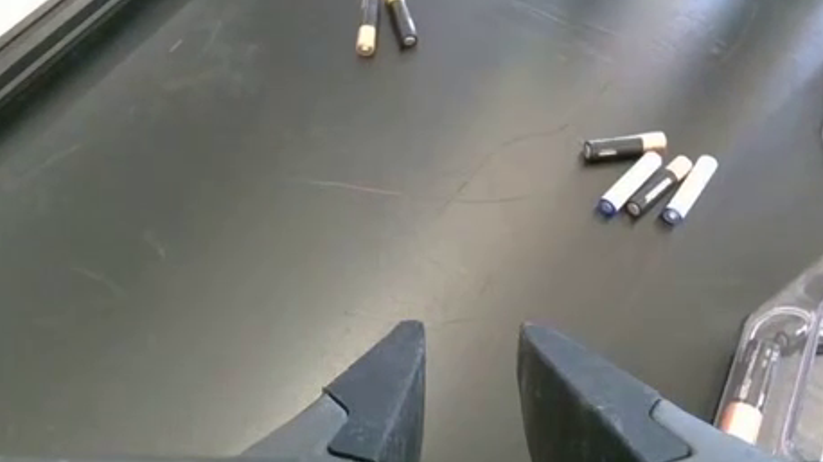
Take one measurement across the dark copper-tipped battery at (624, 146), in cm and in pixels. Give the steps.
Actual span ≈ 4.6 cm
Opposite edges: (582, 152), (666, 142)
Apparent span = √((666 − 582)² + (152 − 142)²) = 85 px
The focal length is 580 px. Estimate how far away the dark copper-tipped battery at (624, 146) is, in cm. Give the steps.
Distance = focal length × actual span / apparent span = 580 × 4.6 / 85 = 31.4 cm
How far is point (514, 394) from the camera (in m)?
0.26
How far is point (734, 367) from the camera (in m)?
0.26
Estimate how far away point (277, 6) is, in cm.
35.0
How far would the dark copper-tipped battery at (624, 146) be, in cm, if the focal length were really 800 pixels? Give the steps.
Distance = focal length × actual span / apparent span = 800 × 4.6 / 85 = 43.3 cm
